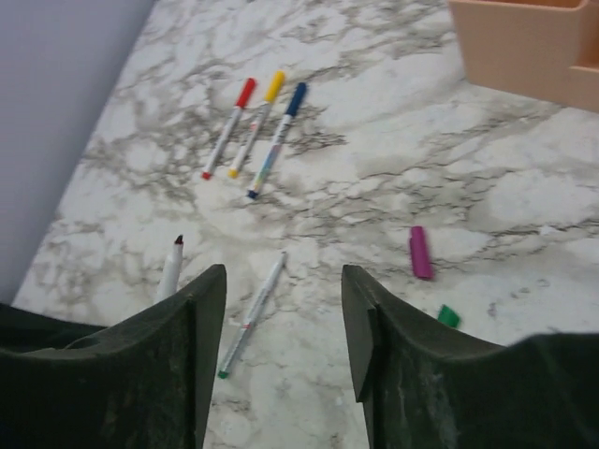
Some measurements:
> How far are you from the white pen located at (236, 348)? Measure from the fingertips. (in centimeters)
22.1 cm
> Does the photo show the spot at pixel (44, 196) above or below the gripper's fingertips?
above
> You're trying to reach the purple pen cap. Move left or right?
right
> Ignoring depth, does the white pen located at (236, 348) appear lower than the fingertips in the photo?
yes
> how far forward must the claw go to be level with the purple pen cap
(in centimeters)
8.1 cm
